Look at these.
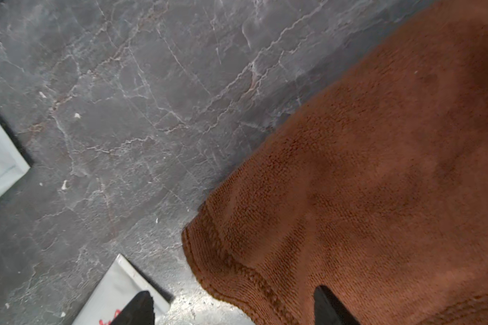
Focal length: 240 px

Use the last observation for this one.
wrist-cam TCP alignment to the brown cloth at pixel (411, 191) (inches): right by 3.4 / up by 1.2
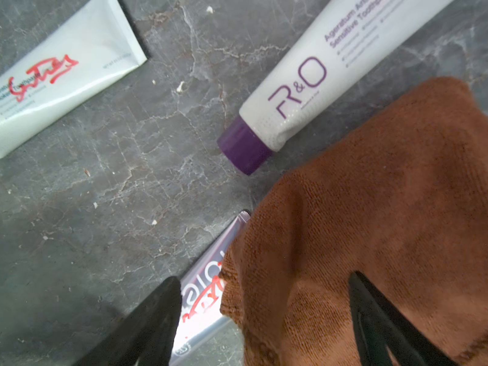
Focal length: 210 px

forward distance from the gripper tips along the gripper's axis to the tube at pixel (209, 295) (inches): 1.6
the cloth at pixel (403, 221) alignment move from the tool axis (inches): right by 3.0 / up by 0.7
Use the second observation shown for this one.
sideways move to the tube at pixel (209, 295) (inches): left by 1.7
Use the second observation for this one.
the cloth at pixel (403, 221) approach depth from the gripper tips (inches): 1.1
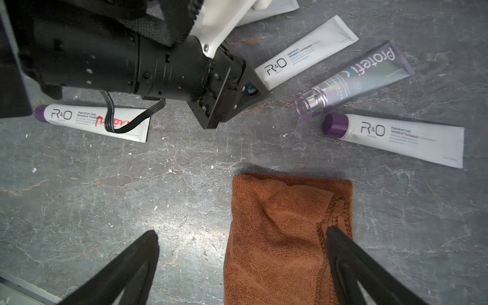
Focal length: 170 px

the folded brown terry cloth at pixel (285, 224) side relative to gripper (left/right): right
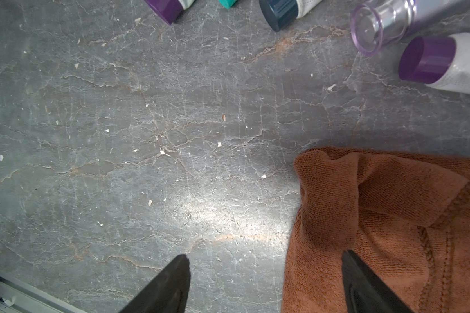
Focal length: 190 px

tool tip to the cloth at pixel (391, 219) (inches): 4.1
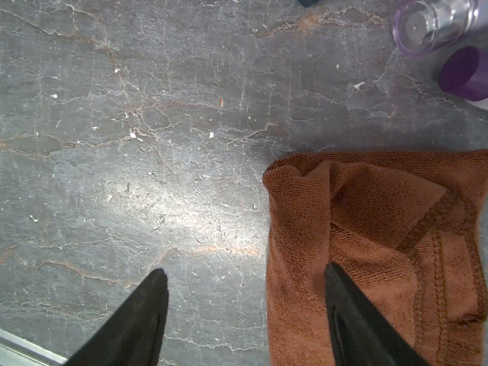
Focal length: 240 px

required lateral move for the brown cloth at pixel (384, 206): right
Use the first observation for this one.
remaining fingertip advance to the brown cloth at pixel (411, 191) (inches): 1.6
